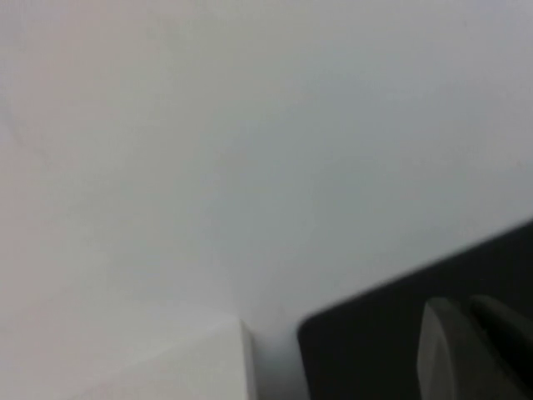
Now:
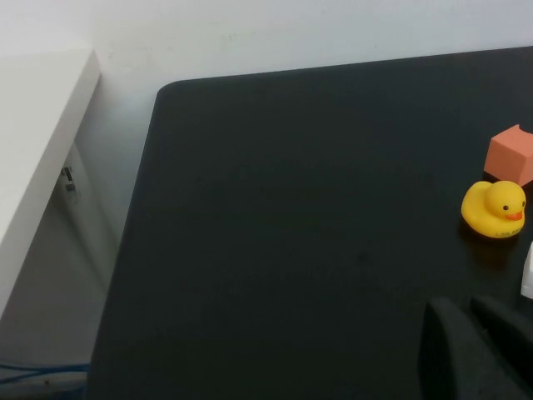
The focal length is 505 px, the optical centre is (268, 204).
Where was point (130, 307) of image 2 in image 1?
out of view
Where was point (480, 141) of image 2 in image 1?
out of view
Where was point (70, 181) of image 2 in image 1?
out of view
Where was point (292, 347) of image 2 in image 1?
out of view
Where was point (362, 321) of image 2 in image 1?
out of view
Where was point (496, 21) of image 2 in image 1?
out of view
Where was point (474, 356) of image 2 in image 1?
on the gripper
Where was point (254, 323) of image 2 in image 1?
out of view
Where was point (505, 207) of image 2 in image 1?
out of view
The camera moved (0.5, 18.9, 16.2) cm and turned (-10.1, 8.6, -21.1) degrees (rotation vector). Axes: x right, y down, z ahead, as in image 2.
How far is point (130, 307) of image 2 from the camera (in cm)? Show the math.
Same point in image 1: out of view, so can't triangulate
Estimated depth ≈ 39.3 cm
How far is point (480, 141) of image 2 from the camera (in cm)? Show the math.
Same point in image 1: out of view, so can't triangulate
Estimated depth ≈ 51.2 cm
